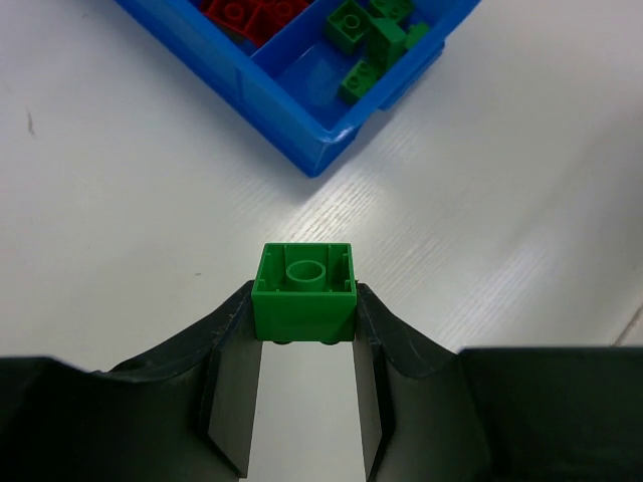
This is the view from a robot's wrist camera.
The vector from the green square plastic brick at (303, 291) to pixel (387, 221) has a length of 8.5 in.
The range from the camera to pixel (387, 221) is 13.2 in.
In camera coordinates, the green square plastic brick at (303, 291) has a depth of 5.2 in.
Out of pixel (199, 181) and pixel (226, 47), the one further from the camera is pixel (199, 181).
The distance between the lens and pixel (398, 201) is 13.4 in.
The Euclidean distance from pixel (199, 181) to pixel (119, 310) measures 4.6 in.
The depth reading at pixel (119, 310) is 11.5 in.
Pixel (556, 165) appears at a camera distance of 14.6 in.
